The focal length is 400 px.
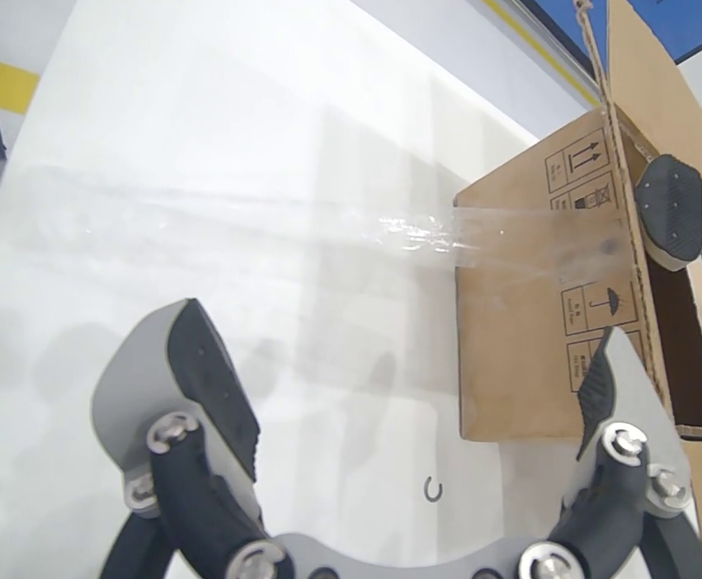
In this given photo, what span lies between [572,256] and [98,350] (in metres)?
0.29

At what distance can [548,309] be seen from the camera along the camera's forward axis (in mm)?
267

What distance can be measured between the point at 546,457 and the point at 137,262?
0.38 m

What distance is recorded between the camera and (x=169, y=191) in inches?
9.91

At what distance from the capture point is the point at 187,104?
27.4cm

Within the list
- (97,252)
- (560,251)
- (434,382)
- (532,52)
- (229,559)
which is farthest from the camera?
(532,52)

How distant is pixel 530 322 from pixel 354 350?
132 mm

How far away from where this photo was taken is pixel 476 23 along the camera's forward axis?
197.9cm

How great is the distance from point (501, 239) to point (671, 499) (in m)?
0.28

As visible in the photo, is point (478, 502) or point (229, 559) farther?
point (478, 502)

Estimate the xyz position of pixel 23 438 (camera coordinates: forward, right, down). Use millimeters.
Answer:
(183, -145, 66)

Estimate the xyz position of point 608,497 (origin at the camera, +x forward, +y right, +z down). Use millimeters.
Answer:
(63, 47, 38)

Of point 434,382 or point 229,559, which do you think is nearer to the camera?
point 229,559

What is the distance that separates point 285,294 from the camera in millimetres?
271

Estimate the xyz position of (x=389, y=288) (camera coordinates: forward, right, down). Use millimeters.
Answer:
(319, 32, -1)

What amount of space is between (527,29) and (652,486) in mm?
2935

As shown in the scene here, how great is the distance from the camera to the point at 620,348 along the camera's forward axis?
9.8cm

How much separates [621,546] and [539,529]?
34.8cm

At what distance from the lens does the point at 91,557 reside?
0.589 feet

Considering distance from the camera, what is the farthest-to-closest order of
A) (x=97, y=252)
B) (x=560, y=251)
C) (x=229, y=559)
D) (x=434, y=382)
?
1. (x=434, y=382)
2. (x=560, y=251)
3. (x=97, y=252)
4. (x=229, y=559)

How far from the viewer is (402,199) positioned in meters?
0.36

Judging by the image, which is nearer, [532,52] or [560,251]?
[560,251]

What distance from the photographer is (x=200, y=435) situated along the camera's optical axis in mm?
83
